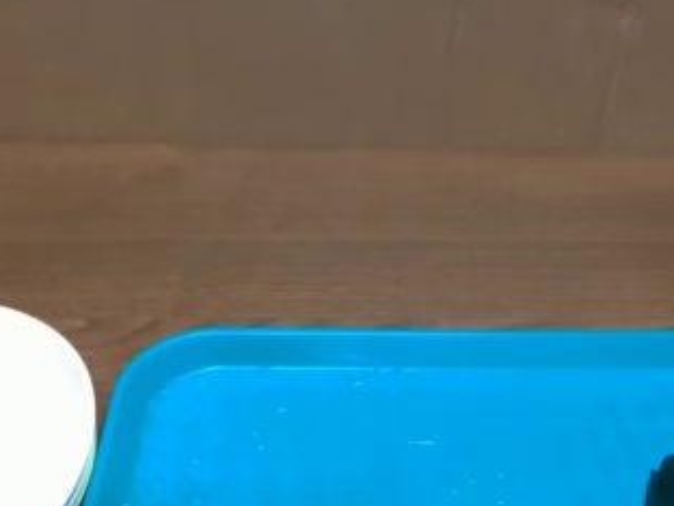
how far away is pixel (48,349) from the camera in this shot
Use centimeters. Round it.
31

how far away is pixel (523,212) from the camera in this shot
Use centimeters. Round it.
53

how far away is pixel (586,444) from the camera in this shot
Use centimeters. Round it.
33

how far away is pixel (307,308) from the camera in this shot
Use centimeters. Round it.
41

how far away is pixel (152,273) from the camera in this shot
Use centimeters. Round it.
43

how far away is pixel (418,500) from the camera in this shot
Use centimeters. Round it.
29

